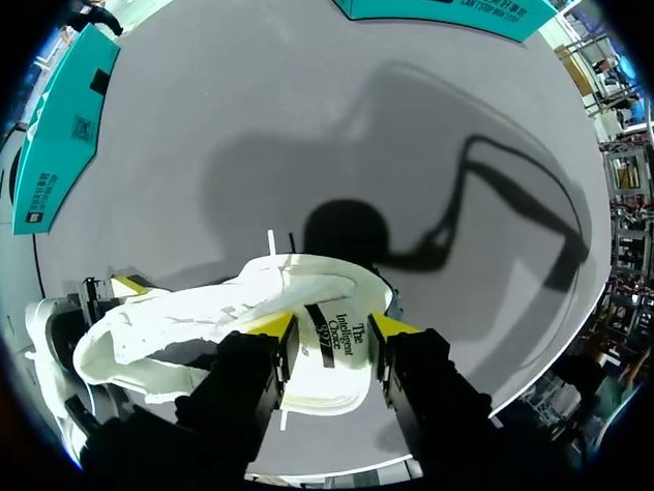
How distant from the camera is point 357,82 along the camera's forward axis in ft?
0.529

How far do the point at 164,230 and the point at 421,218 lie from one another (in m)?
0.247

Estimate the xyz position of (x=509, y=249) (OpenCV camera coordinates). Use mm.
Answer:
(198, 7, 177)

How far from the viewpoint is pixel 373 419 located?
0.199m

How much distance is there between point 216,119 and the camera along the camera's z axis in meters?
0.166

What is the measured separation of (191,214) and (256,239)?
2.78 inches

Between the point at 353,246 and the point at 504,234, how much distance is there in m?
0.166

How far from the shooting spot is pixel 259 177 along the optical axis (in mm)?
172

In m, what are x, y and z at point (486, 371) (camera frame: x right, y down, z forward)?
(0.207, 0.170, 0.195)

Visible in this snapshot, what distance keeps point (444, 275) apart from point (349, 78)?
20.5 cm

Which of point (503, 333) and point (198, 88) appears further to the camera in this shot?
point (503, 333)

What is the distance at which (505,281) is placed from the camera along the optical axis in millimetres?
181

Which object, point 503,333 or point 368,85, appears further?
point 503,333

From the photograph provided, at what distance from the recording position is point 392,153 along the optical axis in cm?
16.9

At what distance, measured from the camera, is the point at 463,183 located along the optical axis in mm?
171

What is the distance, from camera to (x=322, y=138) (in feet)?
0.552

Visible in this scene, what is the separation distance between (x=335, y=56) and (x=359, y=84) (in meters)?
0.044

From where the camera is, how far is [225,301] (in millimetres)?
159

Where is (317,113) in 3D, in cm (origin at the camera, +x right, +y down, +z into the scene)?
(-0.9, -11.4, 16.6)

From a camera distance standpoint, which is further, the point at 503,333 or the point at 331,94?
the point at 503,333

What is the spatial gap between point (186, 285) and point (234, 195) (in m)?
0.102
